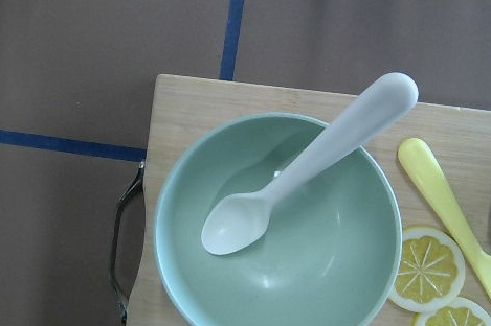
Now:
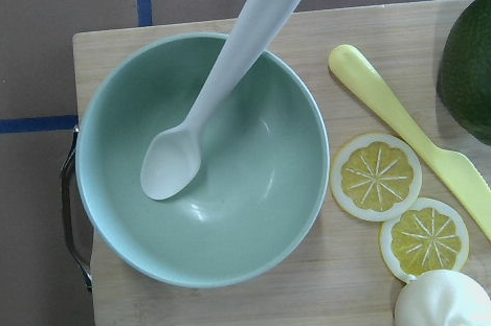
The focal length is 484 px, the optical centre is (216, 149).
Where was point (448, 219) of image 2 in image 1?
[481, 322]
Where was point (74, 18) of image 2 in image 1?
[159, 56]
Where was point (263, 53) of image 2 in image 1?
[357, 148]
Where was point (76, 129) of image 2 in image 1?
[143, 165]
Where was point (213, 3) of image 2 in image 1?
[295, 70]
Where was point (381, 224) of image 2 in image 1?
[417, 314]
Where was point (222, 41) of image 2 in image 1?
[320, 127]
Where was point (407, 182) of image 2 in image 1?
[450, 280]
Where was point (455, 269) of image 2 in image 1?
out of view
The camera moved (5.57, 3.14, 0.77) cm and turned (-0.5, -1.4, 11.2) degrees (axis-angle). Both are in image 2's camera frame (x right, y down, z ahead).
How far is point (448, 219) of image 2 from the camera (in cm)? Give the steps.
In image 1: (481, 322)
Lens distortion: small
Without the rotation = (481, 322) rotated by (0.5, 1.4, -11.2) degrees = (524, 263)
Disparity in x = 524 - 448 = 76 px
Pixels from centre = 524 - 216 = 308 px
Depth = (focal length × move right - pixels from centre × move ahead) / disparity = (484 × 5.57 - 308 × 0.77) / 76 = (2695.88 - 237.16) / 76 = 2458.72 / 76 = 32.4 cm
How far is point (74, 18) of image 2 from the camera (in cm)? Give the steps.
In image 1: (159, 56)
Lens distortion: small
Without the rotation = (159, 56) rotated by (0.5, 1.4, -11.2) degrees = (153, 64)
Disparity in x = 153 - 74 = 79 px
Pixels from centre = 153 - 216 = -63 px
Depth = (focal length × move right - pixels from centre × move ahead) / disparity = (484 × 5.57 - (-63) × 0.77) / 79 = (2695.88 - (-48.51)) / 79 = 2744.39 / 79 = 34.7 cm
